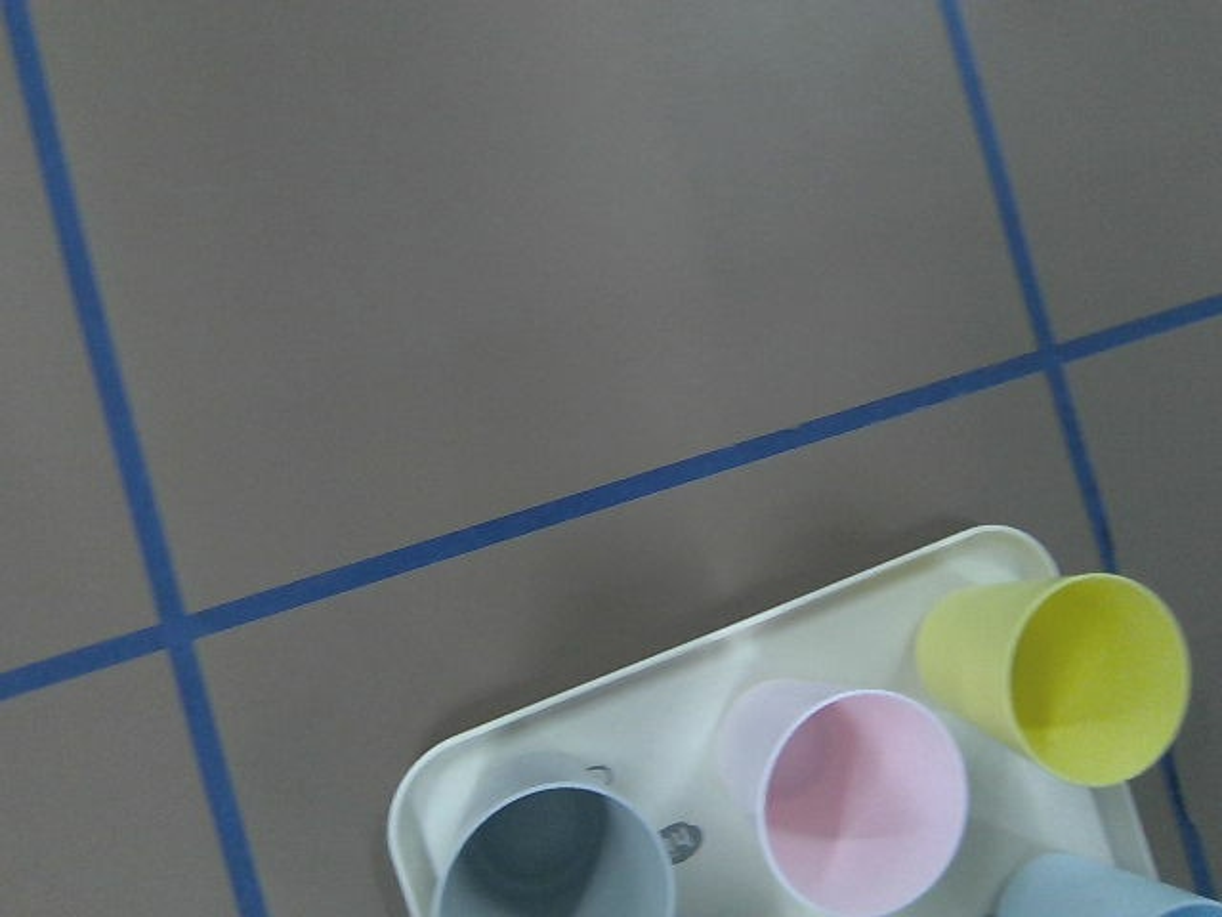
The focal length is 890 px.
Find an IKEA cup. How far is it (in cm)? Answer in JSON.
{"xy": [1066, 667], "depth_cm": 37.3}
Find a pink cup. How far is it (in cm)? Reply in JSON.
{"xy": [846, 778], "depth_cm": 36.3}
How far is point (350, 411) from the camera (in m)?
0.362
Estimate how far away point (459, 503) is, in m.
0.367
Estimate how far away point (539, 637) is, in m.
0.369
